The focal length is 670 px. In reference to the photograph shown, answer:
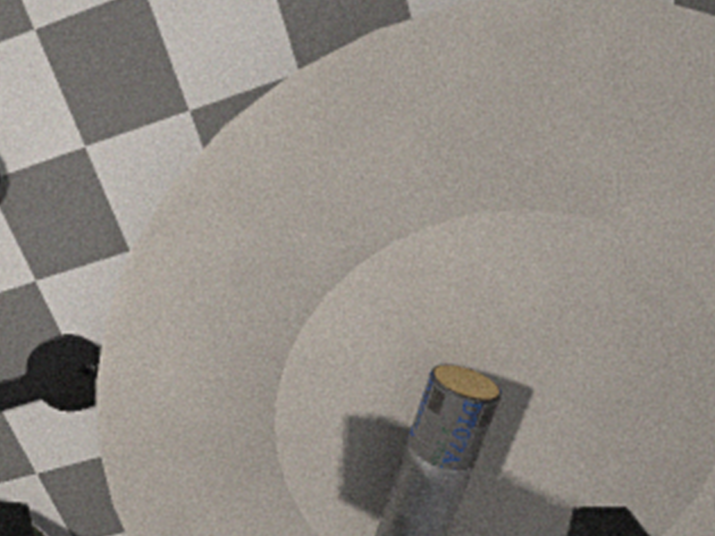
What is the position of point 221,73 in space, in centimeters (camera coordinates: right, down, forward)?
(-3.2, -4.5, 15.8)

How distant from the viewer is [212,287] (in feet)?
0.528

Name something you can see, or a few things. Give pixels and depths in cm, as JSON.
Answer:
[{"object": "key", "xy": [41, 380], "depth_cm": 17.6}, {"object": "plate", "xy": [541, 264], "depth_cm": 17.0}, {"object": "battery", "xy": [430, 480], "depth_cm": 16.7}]

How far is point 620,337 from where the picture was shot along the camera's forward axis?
177 mm

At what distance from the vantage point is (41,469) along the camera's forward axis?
0.617 feet

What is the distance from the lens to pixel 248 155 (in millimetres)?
150

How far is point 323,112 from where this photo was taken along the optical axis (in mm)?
148

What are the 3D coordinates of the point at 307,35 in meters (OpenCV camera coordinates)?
(-0.012, -0.052, 0.157)

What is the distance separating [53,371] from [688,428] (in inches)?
6.77

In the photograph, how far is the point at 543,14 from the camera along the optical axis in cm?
14.3

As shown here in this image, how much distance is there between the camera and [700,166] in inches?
6.21

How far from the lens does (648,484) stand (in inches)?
7.49
